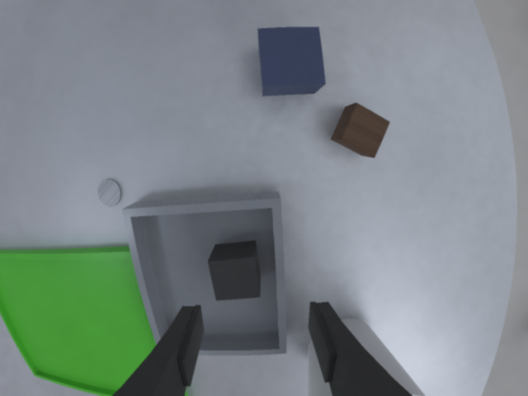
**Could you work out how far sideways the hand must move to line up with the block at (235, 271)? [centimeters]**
I need to move sideways to line up with the block at (235, 271), and the move is 1.1 cm to the left.

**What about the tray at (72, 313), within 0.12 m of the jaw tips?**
no

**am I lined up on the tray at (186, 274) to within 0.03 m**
no

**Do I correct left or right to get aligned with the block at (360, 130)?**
The block at (360, 130) is positioned to the gripper's right.

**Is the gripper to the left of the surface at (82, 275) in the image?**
no

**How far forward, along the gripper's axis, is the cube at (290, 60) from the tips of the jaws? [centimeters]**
Depth-wise, along the approach, the cube at (290, 60) lies in front of the fingers by 6.7 cm.

